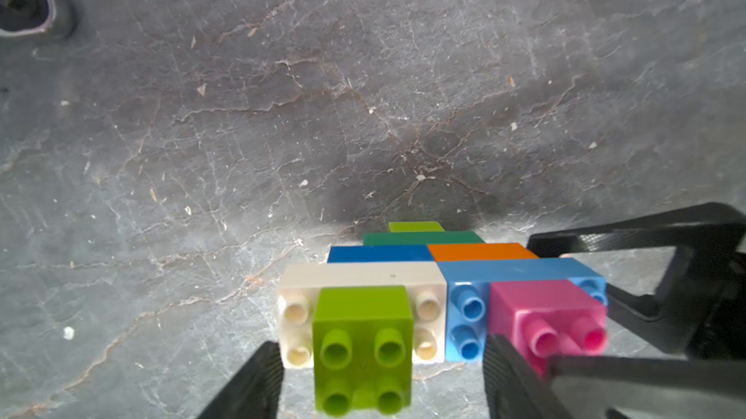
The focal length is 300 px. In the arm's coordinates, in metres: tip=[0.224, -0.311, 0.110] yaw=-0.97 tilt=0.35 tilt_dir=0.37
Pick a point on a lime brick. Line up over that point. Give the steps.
Lime brick: at (363, 318)
Spot straight below the gripper: (378, 360)
Offset right in the image ≈ -0.004 m
Offset up in the image ≈ 0.014 m
Image right, in the arm's axes = (cos(yaw), sin(yaw)) = (cos(-0.97), sin(-0.97)) = (0.565, -0.825)
Image up, in the arm's axes = (-sin(yaw), cos(yaw)) = (0.825, 0.565)
Move = offset right × image right + offset up × image up = -0.004 × (0.565, -0.825) + 0.014 × (0.825, 0.565) = (0.009, 0.011) m
Target = tip + move = (0.224, -0.311) + (0.009, 0.011) = (0.233, -0.300) m
Length of the move = √(0.009² + 0.011²) = 0.014 m
Lined up before moving (within 0.02 m)? 0.014 < 0.02, so yes
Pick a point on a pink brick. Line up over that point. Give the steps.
Pink brick: at (547, 316)
Spot straight below the gripper: (378, 360)
Offset right in the image ≈ 0.057 m
Offset up in the image ≈ 0.009 m
Image right, in the arm's axes = (cos(yaw), sin(yaw)) = (cos(-0.97), sin(-0.97)) = (0.565, -0.825)
Image up, in the arm's axes = (-sin(yaw), cos(yaw)) = (0.825, 0.565)
Move = offset right × image right + offset up × image up = 0.057 × (0.565, -0.825) + 0.009 × (0.825, 0.565) = (0.040, -0.042) m
Target = tip + move = (0.224, -0.311) + (0.040, -0.042) = (0.264, -0.353) m
Length of the move = √(0.040² + (-0.042)²) = 0.058 m
Lined up before moving (within 0.02 m)? 0.058 ≥ 0.02, so no
